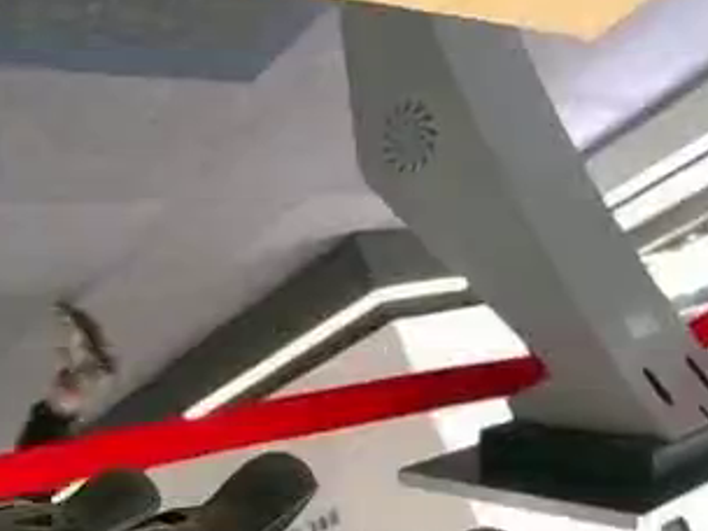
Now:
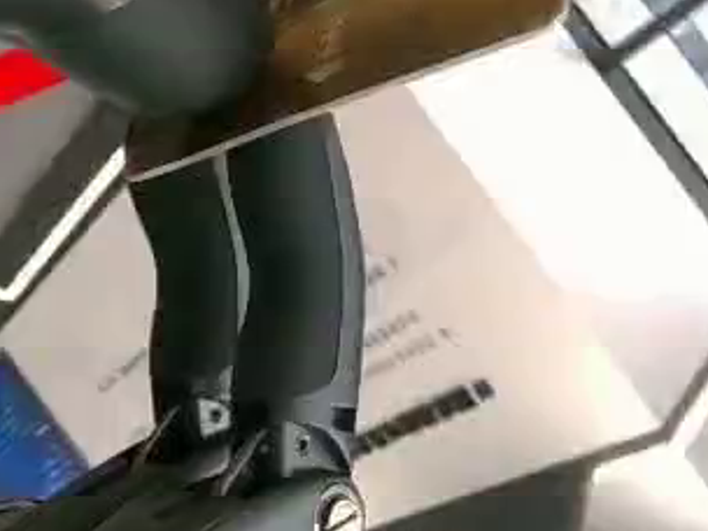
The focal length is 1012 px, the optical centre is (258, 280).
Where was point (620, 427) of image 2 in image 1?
out of view
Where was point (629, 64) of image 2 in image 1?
hidden
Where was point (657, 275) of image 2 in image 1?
out of view
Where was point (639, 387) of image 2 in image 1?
out of view
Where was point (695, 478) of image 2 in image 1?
out of view
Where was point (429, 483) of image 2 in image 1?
out of view
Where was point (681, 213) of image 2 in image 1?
out of view
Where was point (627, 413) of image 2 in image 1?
out of view
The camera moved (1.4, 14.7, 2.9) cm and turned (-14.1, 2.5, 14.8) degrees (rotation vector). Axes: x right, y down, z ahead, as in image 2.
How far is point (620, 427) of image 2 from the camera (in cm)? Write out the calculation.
Same point in image 1: out of view, so can't triangulate
Estimated depth ≈ 317.6 cm
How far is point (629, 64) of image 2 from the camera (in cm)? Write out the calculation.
Same point in image 1: hidden, so can't triangulate
Estimated depth ≈ 388.9 cm
